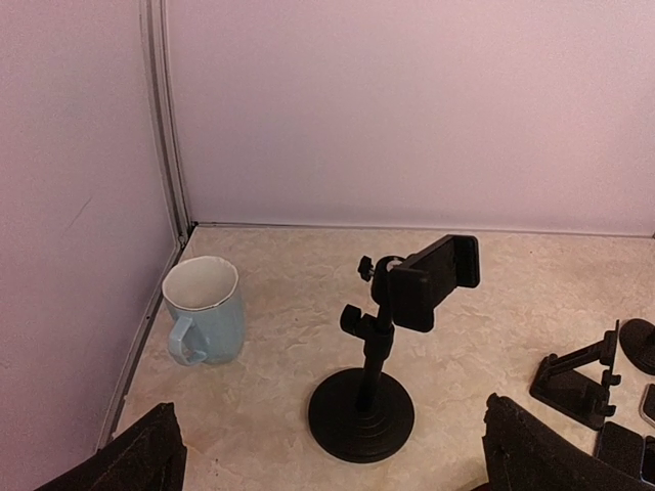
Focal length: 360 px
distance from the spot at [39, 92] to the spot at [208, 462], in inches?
about 16 in
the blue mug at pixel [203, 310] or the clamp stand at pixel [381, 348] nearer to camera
the clamp stand
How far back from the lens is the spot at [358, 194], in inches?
about 25 in
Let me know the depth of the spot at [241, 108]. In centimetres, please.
about 54 cm
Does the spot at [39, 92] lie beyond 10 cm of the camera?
yes
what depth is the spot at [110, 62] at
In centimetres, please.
about 36 cm
